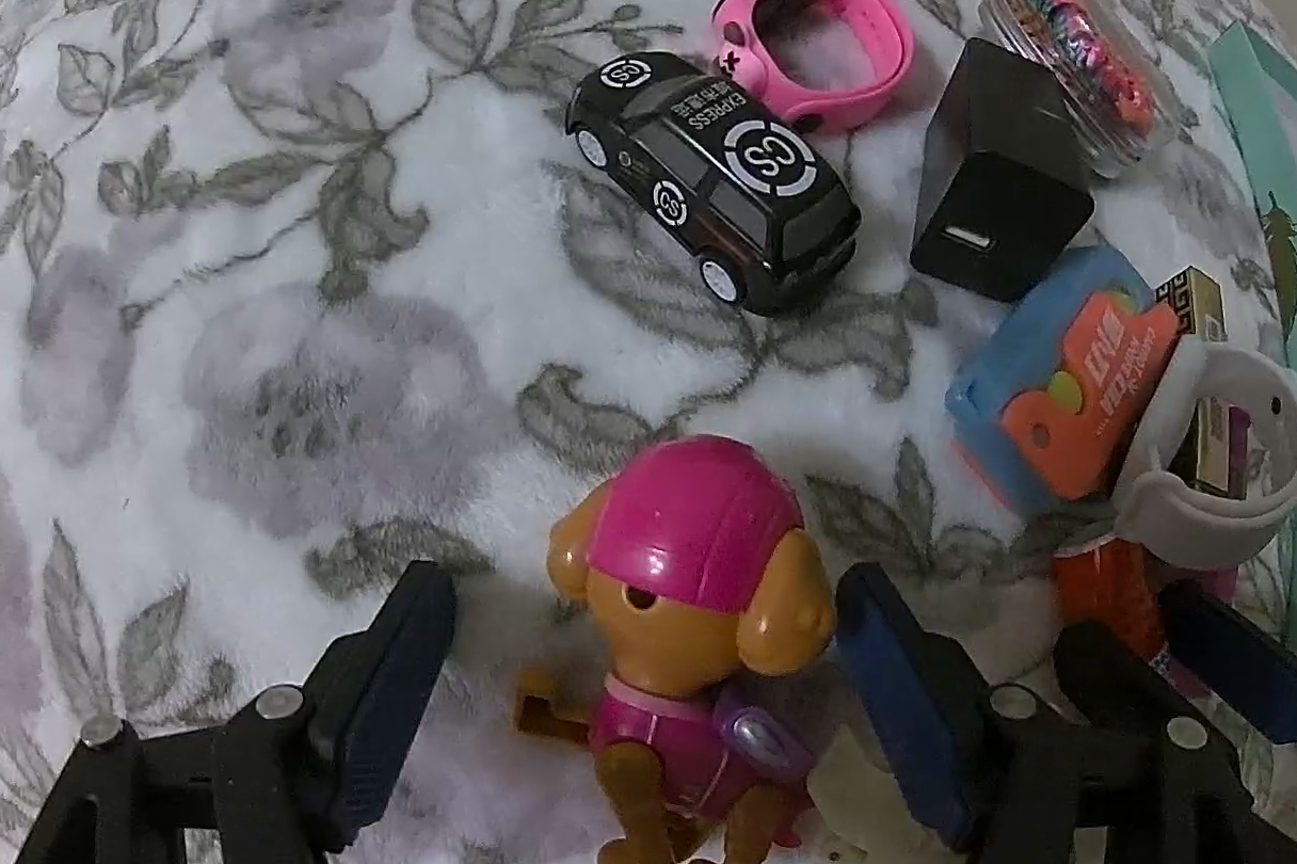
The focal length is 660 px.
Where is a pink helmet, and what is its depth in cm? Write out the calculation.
Location: (692, 518)
Endpoints: (611, 483), (773, 550)
Apparent size = √((773 - 611)² + (550 - 483)²) = 175 px
Actual size ≈ 2.6 cm
Depth = focal length · actual size / apparent size = 660 · 2.6 / 175 = 9.8 cm
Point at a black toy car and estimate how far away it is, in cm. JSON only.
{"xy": [763, 210], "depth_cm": 11.8}
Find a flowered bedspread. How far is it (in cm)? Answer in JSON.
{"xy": [212, 278], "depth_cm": 13.3}
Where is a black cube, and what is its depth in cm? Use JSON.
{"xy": [1006, 196], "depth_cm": 11.5}
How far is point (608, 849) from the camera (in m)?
0.09
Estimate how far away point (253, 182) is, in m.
0.14
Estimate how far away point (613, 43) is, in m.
0.16
